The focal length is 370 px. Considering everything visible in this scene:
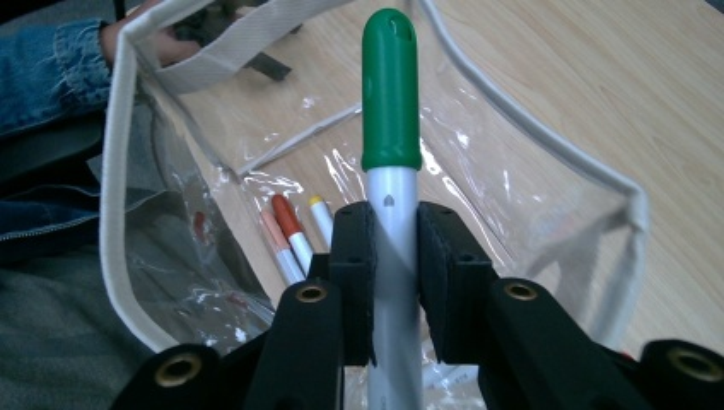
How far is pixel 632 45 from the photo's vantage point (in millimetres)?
423

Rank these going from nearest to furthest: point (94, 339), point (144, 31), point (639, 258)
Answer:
point (639, 258)
point (144, 31)
point (94, 339)

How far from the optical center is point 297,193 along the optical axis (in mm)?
377

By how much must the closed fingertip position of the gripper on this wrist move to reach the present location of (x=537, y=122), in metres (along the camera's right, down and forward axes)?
(0.066, -0.042, 0.046)

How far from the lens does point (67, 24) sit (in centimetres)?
37.7

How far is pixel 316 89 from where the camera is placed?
0.420m

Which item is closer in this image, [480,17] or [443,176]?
[443,176]

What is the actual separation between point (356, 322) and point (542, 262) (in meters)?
0.319

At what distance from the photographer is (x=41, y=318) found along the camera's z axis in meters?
0.282

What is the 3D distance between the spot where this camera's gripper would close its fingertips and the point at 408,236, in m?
0.009

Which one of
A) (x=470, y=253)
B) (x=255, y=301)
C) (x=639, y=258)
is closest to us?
(x=470, y=253)

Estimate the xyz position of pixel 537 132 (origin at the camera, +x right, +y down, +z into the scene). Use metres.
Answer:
(0.075, -0.031, 0.158)

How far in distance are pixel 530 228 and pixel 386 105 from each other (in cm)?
29.1

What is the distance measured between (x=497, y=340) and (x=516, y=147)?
0.356 m

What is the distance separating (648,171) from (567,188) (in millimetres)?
85

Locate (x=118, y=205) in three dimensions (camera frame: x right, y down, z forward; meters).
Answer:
(-0.108, 0.000, 0.164)

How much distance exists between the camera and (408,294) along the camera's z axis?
0.331 feet

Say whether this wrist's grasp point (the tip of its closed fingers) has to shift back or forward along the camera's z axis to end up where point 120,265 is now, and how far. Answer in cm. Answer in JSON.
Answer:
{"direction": "forward", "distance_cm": 4.5}

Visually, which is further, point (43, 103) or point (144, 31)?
point (43, 103)

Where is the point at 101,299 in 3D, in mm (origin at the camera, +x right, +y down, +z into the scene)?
(-224, 82, 318)

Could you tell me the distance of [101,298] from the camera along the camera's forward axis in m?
0.319

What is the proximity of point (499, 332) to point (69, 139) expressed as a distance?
0.489 m

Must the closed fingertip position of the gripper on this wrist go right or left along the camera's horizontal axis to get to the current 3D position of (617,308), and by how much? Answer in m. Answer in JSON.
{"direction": "right", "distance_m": 0.086}

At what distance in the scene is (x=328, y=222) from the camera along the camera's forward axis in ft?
1.153

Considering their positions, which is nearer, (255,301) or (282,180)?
(255,301)

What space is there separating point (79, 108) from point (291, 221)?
0.273m

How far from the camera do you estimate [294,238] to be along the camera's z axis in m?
0.344
